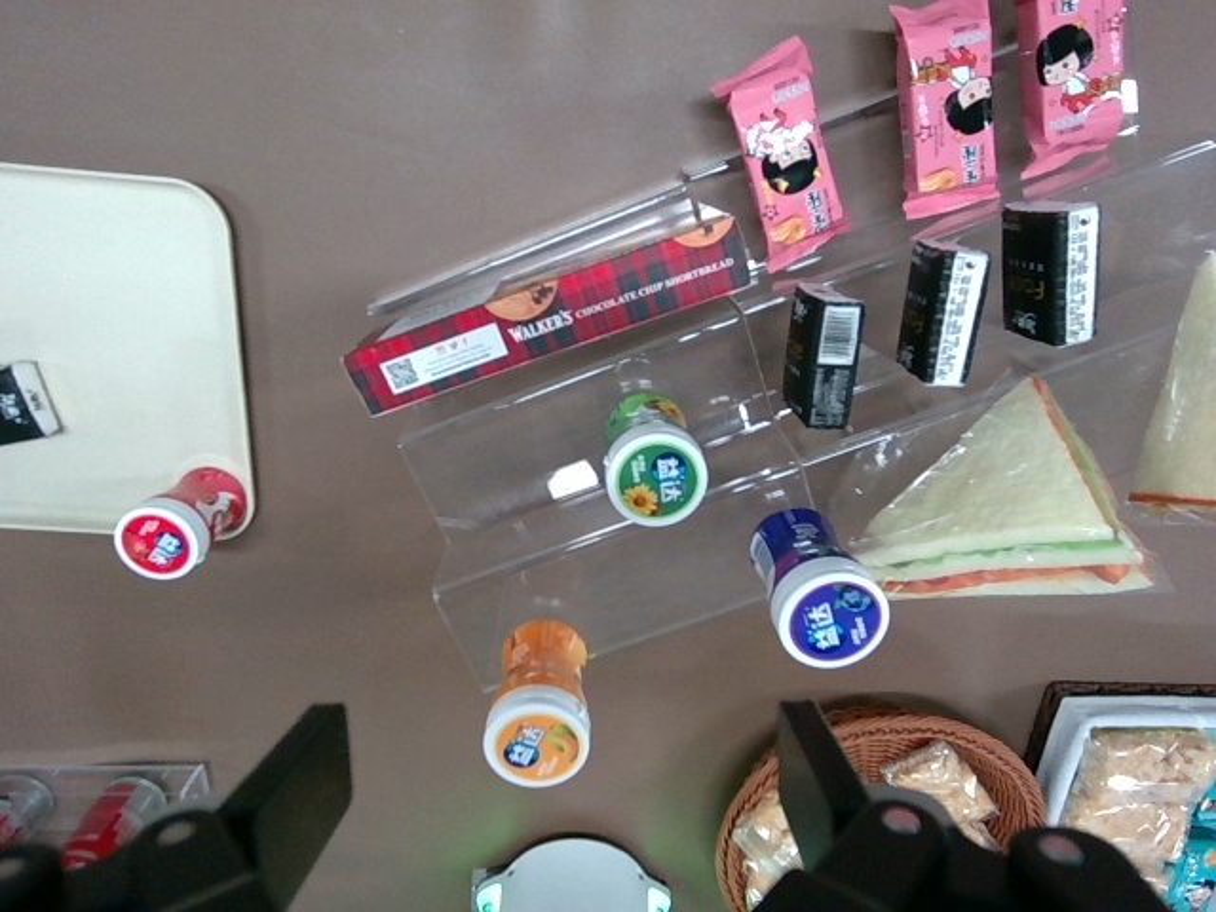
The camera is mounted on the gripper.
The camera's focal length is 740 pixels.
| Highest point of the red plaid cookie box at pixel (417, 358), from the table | 11.3 centimetres |
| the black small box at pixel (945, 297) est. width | 4.5 centimetres |
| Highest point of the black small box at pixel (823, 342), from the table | 14.4 centimetres |
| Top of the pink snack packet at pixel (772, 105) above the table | 6.7 centimetres |
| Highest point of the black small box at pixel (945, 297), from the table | 14.4 centimetres |
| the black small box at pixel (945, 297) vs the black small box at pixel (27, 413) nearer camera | The black small box at pixel (945, 297) |
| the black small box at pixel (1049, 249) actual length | 7.6 centimetres |
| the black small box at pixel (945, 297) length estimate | 7.6 centimetres |
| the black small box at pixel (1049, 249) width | 5.2 centimetres |
